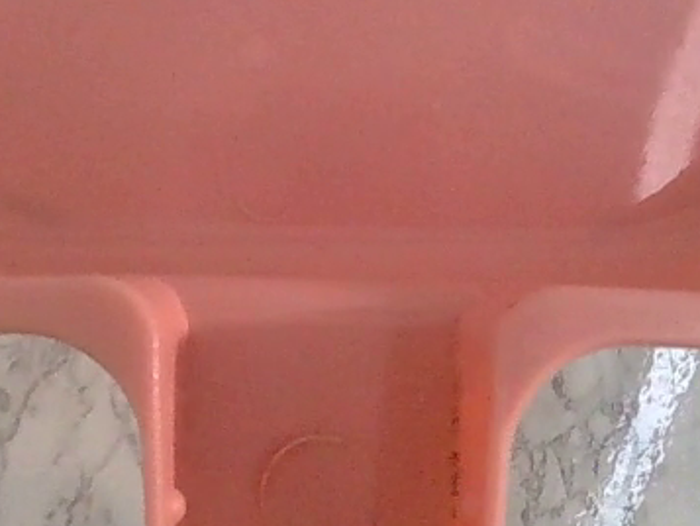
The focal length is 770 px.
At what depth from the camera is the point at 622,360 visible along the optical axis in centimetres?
16.9

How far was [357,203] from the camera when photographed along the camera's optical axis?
0.284 ft

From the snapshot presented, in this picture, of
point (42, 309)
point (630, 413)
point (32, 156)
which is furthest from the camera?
point (630, 413)

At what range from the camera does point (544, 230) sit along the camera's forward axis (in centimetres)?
8.8

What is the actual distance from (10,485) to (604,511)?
0.461ft

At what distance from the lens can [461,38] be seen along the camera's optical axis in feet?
0.28

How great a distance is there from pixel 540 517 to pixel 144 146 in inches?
5.21

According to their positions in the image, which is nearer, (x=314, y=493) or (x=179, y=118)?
(x=314, y=493)

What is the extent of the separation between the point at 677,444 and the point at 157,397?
0.496 ft

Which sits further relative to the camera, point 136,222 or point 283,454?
point 136,222

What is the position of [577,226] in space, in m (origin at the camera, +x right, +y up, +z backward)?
(0.025, 0.004, -0.088)

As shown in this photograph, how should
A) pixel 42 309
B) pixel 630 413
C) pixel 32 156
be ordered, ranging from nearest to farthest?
pixel 42 309 < pixel 32 156 < pixel 630 413

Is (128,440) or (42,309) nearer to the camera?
(42,309)

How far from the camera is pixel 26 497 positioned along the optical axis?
0.581 feet

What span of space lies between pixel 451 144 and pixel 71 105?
0.04 meters

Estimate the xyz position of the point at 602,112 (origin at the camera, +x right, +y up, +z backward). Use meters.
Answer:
(0.028, 0.016, -0.087)

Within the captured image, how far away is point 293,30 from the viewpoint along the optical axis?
83 millimetres

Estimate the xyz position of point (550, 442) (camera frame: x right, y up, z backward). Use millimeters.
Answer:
(45, -41, -172)

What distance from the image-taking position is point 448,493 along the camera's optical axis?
0.06m

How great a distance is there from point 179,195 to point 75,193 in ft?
0.04

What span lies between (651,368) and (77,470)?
0.13 meters

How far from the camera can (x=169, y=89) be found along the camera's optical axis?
0.274 ft

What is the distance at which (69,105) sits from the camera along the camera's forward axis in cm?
8.3
